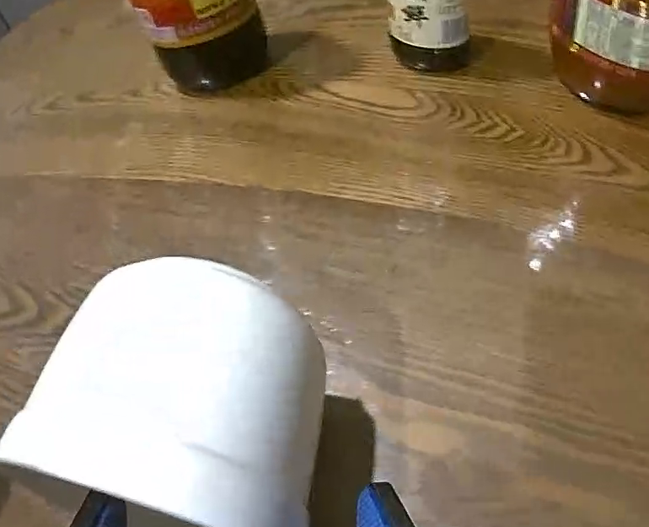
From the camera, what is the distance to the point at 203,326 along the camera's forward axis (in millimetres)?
115

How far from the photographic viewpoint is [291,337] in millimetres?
127

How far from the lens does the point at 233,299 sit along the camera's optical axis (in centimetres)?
12.2

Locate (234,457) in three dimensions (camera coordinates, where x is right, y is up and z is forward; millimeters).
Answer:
(-18, -39, 100)

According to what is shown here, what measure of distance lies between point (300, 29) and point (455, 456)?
26.8 centimetres

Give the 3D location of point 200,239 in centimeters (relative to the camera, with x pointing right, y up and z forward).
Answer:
(-5.3, 1.1, 22.1)

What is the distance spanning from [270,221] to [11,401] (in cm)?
13.8

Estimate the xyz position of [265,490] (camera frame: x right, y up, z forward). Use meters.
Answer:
(-0.012, -0.047, 0.100)

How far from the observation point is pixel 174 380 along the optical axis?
0.105 metres

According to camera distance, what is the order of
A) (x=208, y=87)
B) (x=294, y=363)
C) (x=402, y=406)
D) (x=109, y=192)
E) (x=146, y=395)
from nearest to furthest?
(x=146, y=395) < (x=294, y=363) < (x=402, y=406) < (x=109, y=192) < (x=208, y=87)

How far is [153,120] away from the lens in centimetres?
27.8

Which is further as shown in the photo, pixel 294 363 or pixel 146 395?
pixel 294 363

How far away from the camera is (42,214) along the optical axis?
250mm

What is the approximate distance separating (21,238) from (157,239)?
0.286 ft

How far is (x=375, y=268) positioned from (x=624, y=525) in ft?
0.430

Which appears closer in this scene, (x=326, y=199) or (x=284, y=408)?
(x=284, y=408)

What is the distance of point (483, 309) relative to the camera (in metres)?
0.185

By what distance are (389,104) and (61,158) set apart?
0.188 m

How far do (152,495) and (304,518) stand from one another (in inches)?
1.57

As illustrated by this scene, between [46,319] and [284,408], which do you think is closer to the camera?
[284,408]

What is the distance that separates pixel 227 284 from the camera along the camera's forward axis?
124 millimetres

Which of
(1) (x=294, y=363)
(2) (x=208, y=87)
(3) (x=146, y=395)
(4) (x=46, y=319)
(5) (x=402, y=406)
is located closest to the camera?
(3) (x=146, y=395)

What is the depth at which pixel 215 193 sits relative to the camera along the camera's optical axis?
23.6 centimetres
